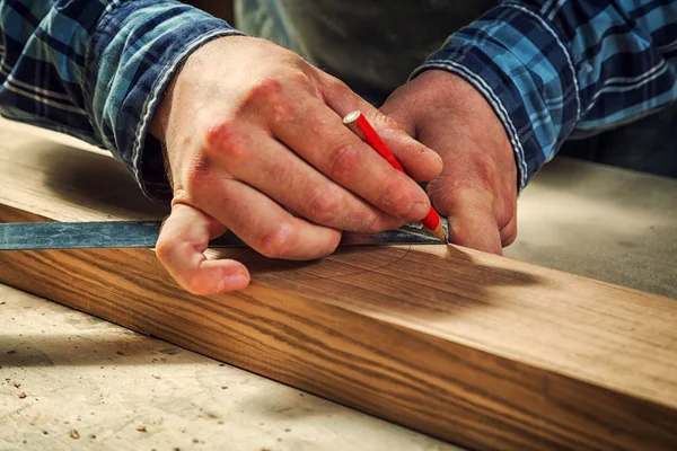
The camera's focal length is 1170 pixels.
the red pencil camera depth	547 millimetres.
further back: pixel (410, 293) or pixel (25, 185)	Pixel (25, 185).
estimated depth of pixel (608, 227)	767 millimetres.
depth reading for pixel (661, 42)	773 millimetres.
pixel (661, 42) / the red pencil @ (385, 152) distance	310 millimetres.
